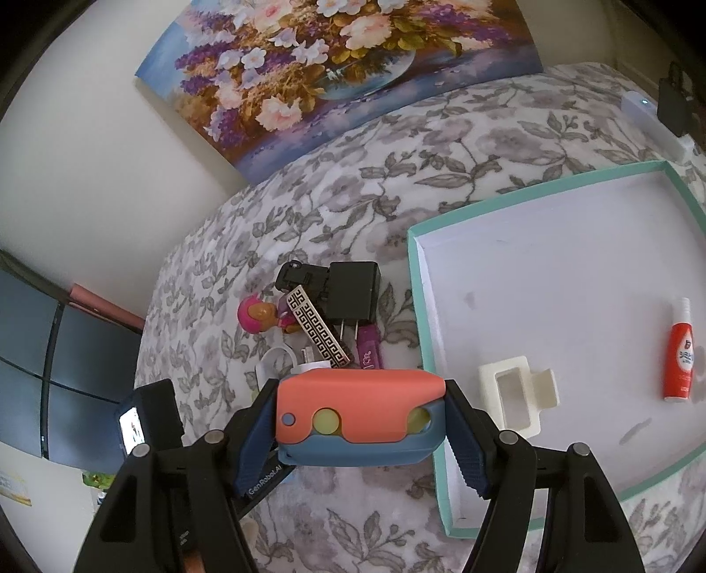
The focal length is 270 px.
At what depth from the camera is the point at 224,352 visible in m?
0.335

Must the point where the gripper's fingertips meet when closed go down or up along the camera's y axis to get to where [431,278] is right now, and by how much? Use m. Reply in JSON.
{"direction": "up", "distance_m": 0.063}

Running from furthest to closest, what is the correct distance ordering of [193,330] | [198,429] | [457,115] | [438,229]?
[193,330], [198,429], [457,115], [438,229]

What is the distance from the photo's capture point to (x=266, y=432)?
0.087 m

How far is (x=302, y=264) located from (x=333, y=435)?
20.5cm

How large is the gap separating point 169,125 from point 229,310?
0.450m

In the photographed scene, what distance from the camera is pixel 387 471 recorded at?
0.590ft

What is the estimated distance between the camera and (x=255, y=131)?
377mm

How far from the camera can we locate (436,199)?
0.791 ft

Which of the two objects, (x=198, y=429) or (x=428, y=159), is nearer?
(x=428, y=159)

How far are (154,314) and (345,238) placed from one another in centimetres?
63.3

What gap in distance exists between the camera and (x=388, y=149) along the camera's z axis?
30.6 centimetres

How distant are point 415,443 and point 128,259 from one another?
1.159 m

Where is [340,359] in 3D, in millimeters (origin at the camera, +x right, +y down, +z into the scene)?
(-14, 40, 222)

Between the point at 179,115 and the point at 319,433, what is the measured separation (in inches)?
24.67

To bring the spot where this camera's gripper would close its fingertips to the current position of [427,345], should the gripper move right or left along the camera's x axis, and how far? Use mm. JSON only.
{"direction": "right", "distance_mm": 45}

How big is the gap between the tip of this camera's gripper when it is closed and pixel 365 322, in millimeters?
93

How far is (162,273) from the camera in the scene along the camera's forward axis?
675 millimetres

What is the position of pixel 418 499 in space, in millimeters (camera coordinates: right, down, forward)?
(44, 138, 160)

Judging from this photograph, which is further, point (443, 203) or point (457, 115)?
point (457, 115)

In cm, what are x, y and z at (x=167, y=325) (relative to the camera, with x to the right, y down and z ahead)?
(-42.8, 3.3, 50.2)

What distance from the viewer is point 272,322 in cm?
25.0

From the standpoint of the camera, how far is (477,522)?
0.131 metres

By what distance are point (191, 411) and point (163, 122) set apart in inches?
22.76

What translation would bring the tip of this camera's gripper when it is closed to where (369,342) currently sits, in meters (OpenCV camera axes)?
(0.008, -0.011, 0.087)

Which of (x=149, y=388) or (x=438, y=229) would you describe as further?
(x=438, y=229)

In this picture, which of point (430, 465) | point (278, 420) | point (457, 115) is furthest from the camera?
point (457, 115)
